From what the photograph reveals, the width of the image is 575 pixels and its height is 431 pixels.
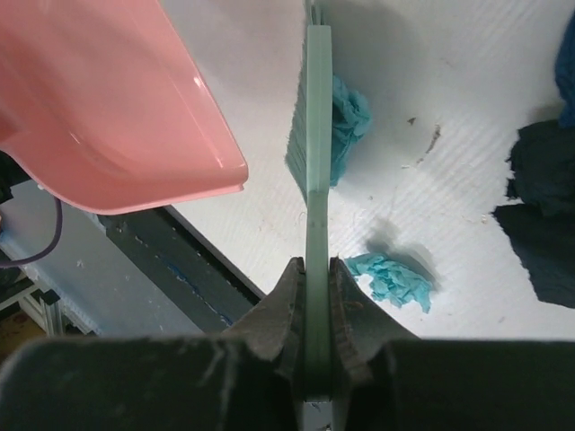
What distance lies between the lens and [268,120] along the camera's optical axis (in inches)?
11.00

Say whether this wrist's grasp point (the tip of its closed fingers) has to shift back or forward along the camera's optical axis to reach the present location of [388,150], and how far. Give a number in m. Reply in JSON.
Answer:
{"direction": "forward", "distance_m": 0.084}

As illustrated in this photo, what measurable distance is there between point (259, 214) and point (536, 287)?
213 millimetres

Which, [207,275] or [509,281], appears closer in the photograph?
[509,281]

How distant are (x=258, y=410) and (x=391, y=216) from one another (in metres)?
0.225

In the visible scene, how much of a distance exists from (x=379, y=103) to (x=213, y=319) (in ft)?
1.144

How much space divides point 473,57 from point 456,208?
0.085 m

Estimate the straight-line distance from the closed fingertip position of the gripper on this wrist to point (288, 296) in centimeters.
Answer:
5.0

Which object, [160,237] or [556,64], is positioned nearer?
[556,64]

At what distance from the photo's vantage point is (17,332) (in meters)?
2.520

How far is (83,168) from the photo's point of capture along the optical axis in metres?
0.253

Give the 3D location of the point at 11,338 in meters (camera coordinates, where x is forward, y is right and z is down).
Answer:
(2.489, -1.666, 0.750)

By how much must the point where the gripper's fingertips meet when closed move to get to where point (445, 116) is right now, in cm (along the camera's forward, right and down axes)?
(5.4, 7.3, -7.3)

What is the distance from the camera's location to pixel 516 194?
0.594 feet

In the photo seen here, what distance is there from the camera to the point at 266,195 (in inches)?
12.47

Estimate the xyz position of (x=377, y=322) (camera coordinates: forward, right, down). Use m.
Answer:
(0.082, 0.020, 0.023)

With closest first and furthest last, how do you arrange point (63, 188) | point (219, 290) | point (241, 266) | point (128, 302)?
point (63, 188), point (241, 266), point (219, 290), point (128, 302)

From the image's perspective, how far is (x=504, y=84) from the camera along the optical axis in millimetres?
179

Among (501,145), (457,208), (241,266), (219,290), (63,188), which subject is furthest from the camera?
(219,290)

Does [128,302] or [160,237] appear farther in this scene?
[128,302]

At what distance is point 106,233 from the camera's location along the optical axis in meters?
0.538

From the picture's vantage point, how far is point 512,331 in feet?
0.783

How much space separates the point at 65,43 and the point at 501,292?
0.930ft

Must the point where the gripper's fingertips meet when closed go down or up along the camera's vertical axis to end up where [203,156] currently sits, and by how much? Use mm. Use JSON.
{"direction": "up", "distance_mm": 50}

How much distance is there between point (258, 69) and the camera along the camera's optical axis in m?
0.263

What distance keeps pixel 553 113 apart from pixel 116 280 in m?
0.595

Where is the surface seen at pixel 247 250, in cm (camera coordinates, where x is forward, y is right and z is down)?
(36.8, -3.6, 3.2)
